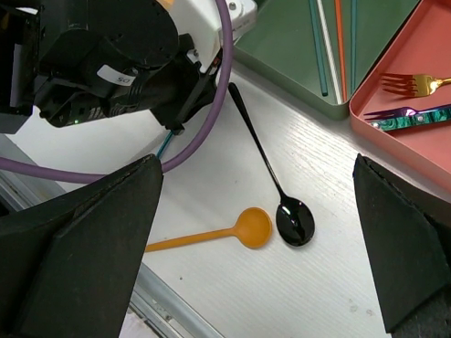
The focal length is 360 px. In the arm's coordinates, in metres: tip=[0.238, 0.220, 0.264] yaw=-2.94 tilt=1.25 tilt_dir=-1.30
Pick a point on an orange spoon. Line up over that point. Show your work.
Orange spoon: at (252, 228)
Going straight down, the gripper lands at: (312, 218)
Gap right in the picture ≈ -0.064 m
Gap up in the picture ≈ -0.010 m
Picture right, in the arm's axes = (cos(yaw), sin(yaw)) = (cos(-2.94), sin(-2.94)) = (-0.980, -0.200)
Picture up, in the arm's axes = (-sin(yaw), cos(yaw)) = (0.200, -0.980)
Move = gap right × picture right + gap up × picture up = -0.064 × (-0.980, -0.200) + (-0.010) × (0.200, -0.980) = (0.061, 0.023) m
New position = tip + move = (0.238, 0.220) + (0.061, 0.023) = (0.299, 0.243) m
Length of the move = √(0.061² + 0.023²) = 0.065 m
Lined up already (within 0.02 m)? 0.065 ≥ 0.02, so no
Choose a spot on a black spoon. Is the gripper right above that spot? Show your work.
Black spoon: at (295, 223)
Going straight down, the gripper lands at: (312, 218)
Gap right in the picture ≈ -0.016 m
Gap up in the picture ≈ -0.006 m
Picture right, in the arm's axes = (cos(yaw), sin(yaw)) = (cos(-2.94), sin(-2.94)) = (-0.980, -0.200)
Picture up, in the arm's axes = (-sin(yaw), cos(yaw)) = (0.200, -0.980)
Move = gap right × picture right + gap up × picture up = -0.016 × (-0.980, -0.200) + (-0.006) × (0.200, -0.980) = (0.014, 0.009) m
New position = tip + move = (0.238, 0.220) + (0.014, 0.009) = (0.252, 0.229) m
Length of the move = √(0.014² + 0.009²) = 0.017 m
Lined up (within 0.02 m)? 0.017 < 0.02, so yes
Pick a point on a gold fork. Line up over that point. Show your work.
Gold fork: at (411, 86)
Going straight down, the gripper lands at: (312, 218)
Gap right in the picture ≈ 0.114 m
Gap up in the picture ≈ 0.141 m
Picture right, in the arm's axes = (cos(yaw), sin(yaw)) = (cos(-2.94), sin(-2.94)) = (-0.980, -0.200)
Picture up, in the arm's axes = (-sin(yaw), cos(yaw)) = (0.200, -0.980)
Move = gap right × picture right + gap up × picture up = 0.114 × (-0.980, -0.200) + 0.141 × (0.200, -0.980) = (-0.084, -0.161) m
New position = tip + move = (0.238, 0.220) + (-0.084, -0.161) = (0.154, 0.059) m
Length of the move = √((-0.084)² + (-0.161)²) = 0.182 m
Lined up already (within 0.02 m)? 0.182 ≥ 0.02, so no
